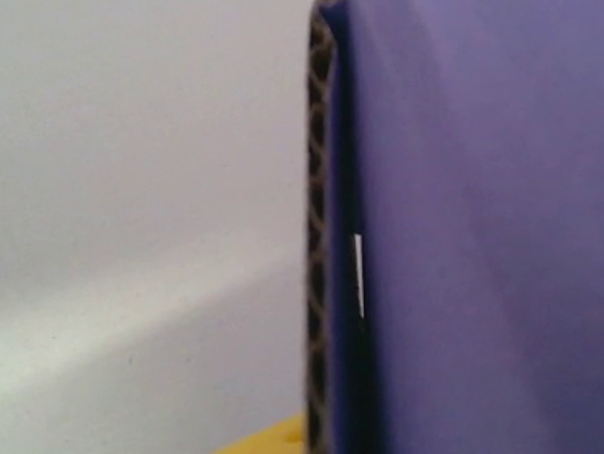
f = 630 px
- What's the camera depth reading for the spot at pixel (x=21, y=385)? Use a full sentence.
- The distance from the camera to the spot at pixel (x=21, y=385) is 19.1 cm.
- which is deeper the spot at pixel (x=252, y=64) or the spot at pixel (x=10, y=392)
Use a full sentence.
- Depth comparison of the spot at pixel (x=252, y=64) and the spot at pixel (x=10, y=392): the farther is the spot at pixel (x=252, y=64).
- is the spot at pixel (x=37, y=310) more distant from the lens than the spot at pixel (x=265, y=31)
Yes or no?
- No
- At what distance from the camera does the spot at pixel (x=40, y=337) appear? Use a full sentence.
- The camera is separated from the spot at pixel (x=40, y=337) by 19.5 cm.
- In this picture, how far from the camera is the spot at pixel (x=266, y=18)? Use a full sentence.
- The spot at pixel (x=266, y=18) appears at a camera distance of 23.2 cm.
